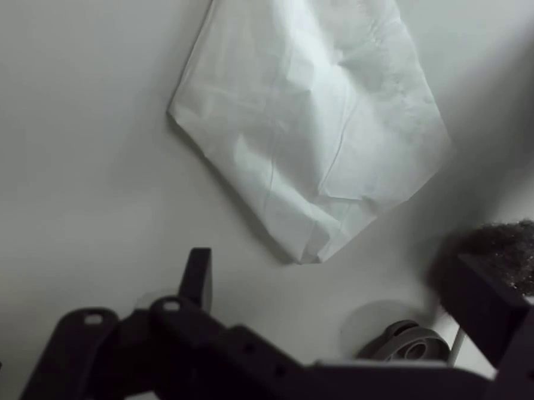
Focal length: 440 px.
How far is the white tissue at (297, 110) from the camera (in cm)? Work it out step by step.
Real size ≈ 15.1 cm
Opposite edges: (222, 173), (402, 23)
Size in pixels = √((402 - 222)² + (173 - 23)²) = 234 px
Depth = focal length · real size / size in pixels = 440 · 15.1 / 234 = 28.4 cm
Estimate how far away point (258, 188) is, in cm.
31.2
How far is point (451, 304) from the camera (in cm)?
15.7
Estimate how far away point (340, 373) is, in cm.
9.2
